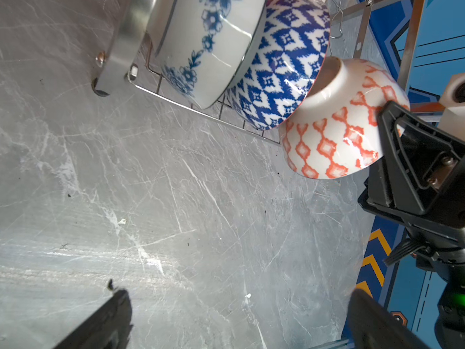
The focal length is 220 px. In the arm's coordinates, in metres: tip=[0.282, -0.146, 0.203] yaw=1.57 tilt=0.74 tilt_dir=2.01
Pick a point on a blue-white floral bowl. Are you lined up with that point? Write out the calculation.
Blue-white floral bowl: at (270, 91)
Going straight down, the gripper lands at: (123, 199)
Offset right in the image ≈ 0.084 m
Offset up in the image ≈ 0.096 m
Image right, in the arm's axes = (cos(yaw), sin(yaw)) = (cos(1.57), sin(1.57)) = (0.001, 1.000)
Image up, in the arm's axes = (-sin(yaw), cos(yaw)) = (-1.000, 0.001)
Move = offset right × image right + offset up × image up = 0.084 × (0.001, 1.000) + 0.096 × (-1.000, 0.001) = (-0.096, 0.084) m
Target = tip + move = (0.282, -0.146) + (-0.096, 0.084) = (0.186, -0.062) m
Distance to move = √((-0.096)² + 0.084²) = 0.128 m
Lined up (within 0.02 m)? 0.128 ≥ 0.02, so no
